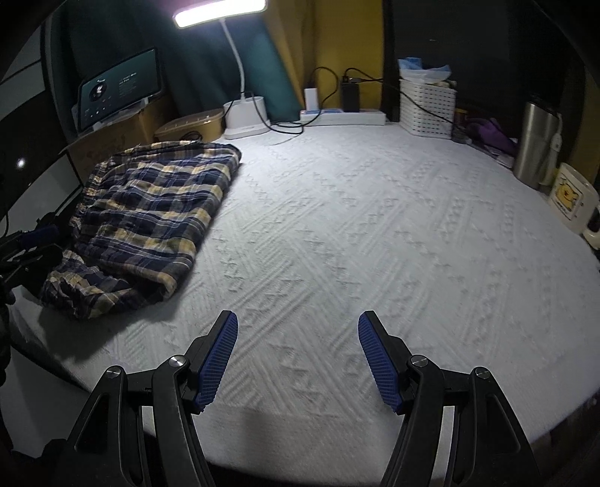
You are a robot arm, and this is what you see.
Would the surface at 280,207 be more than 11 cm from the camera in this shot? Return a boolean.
True
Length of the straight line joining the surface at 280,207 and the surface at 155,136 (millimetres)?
Roughly 422 mm
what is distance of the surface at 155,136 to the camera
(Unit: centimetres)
Roughly 41.0 cm
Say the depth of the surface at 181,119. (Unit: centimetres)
Roughly 43.6 cm
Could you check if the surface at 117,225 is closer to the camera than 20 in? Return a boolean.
True
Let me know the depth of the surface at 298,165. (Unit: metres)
Roughly 0.308 m
